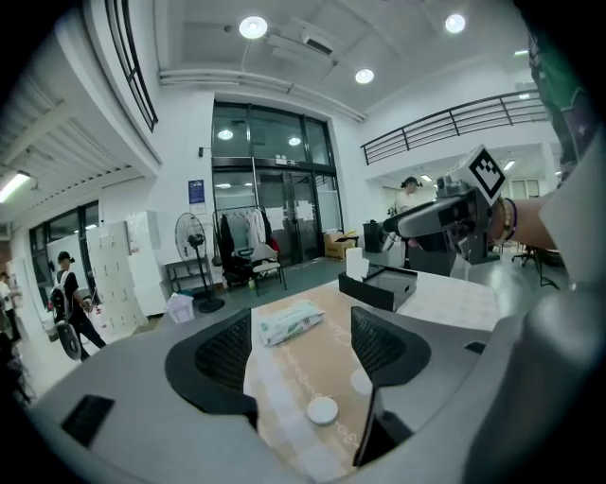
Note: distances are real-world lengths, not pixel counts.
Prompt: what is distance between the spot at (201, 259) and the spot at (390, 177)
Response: about 20.2 feet

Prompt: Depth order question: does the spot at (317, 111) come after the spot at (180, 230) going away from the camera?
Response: yes

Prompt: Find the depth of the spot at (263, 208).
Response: about 10.4 feet

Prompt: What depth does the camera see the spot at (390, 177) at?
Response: about 15.1 feet

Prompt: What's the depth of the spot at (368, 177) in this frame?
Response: about 15.6 feet

